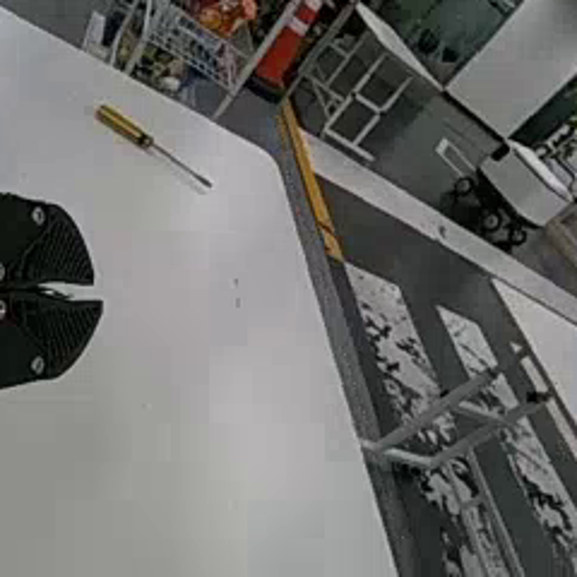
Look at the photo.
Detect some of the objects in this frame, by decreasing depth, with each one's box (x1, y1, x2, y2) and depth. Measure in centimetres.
orange traffic cone: [255, 0, 322, 94], 333.4 cm
white cart: [108, 0, 301, 120], 141.7 cm
yellow screwdriver: [96, 103, 212, 188], 69.1 cm

